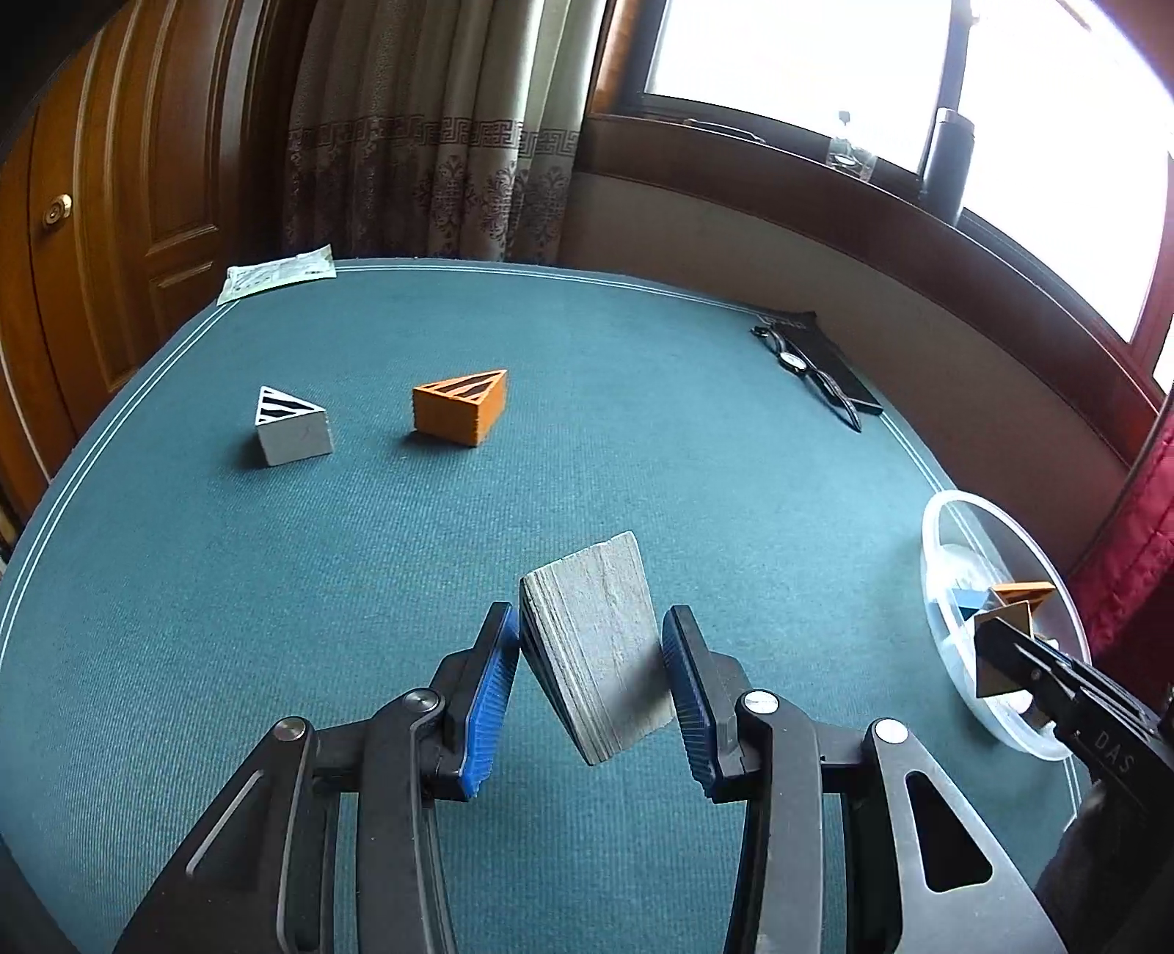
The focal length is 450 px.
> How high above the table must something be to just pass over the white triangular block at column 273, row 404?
30 mm
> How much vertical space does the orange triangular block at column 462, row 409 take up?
29 mm
